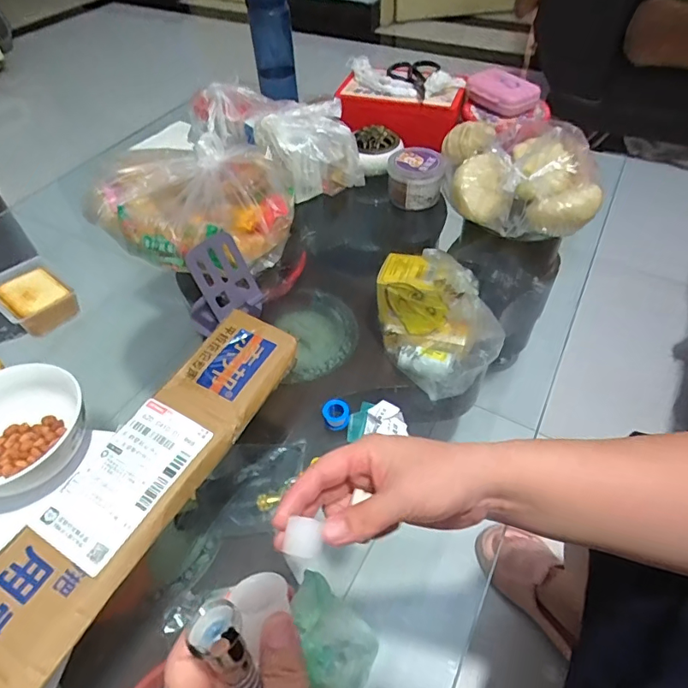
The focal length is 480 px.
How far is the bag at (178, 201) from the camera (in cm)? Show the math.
Edges: (86, 209), (293, 209)
Actual size ≈ 27.2 cm
Apparent size = 293 − 86 = 207 px
Distance = focal length × actual size / apparent size = 480 × 27.2 / 207 = 63.1 cm
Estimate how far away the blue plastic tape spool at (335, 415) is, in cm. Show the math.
Edges: (335, 398), (335, 431)
Actual size ≈ 3.1 cm
Apparent size = 431 − 398 = 33 px
Distance = focal length × actual size / apparent size = 480 × 3.1 / 33 = 45.1 cm
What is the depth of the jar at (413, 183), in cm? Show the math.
Edges: (416, 147), (416, 211)
Actual size ≈ 9.2 cm
Apparent size = 211 − 147 = 64 px
Distance = focal length × actual size / apparent size = 480 × 9.2 / 64 = 69.0 cm
